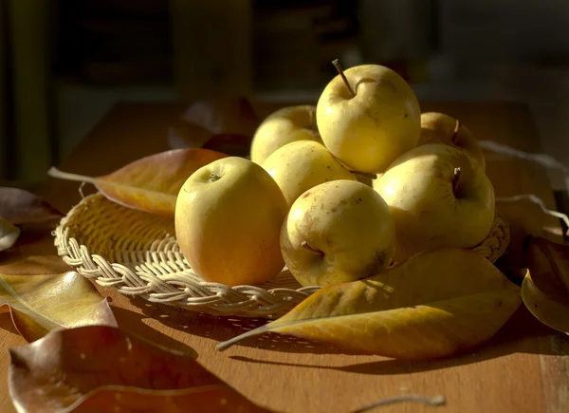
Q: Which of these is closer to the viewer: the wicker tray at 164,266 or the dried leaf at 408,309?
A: The dried leaf
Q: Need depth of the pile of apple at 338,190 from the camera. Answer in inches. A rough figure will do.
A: Around 29 in
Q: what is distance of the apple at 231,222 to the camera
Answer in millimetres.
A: Around 759 mm
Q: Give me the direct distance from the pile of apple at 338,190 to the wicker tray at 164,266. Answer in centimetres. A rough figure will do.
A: Around 15 cm
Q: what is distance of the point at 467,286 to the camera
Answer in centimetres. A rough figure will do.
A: Around 72 cm
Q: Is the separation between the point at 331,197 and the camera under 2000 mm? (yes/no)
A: Yes
